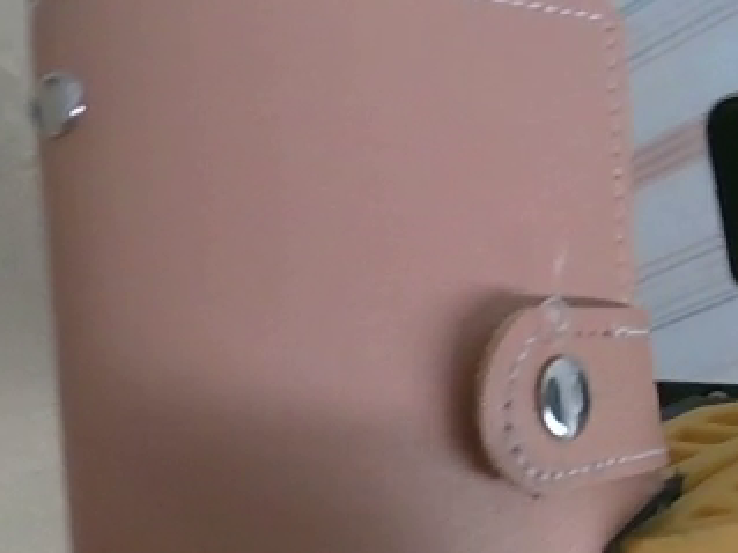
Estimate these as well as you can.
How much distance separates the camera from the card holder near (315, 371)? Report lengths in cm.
Measured from the camera, the card holder near (315, 371) is 9.6 cm away.
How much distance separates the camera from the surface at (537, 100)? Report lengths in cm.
Measured from the camera, the surface at (537, 100) is 11.8 cm away.
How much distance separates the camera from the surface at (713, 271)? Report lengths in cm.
Measured from the camera, the surface at (713, 271) is 71.5 cm away.
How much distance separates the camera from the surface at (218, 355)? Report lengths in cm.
Measured from the camera, the surface at (218, 355) is 9.2 cm away.
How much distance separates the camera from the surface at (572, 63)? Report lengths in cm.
Measured from the camera, the surface at (572, 63) is 12.2 cm away.
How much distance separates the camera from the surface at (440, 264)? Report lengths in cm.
Measured from the camera, the surface at (440, 264) is 10.6 cm away.
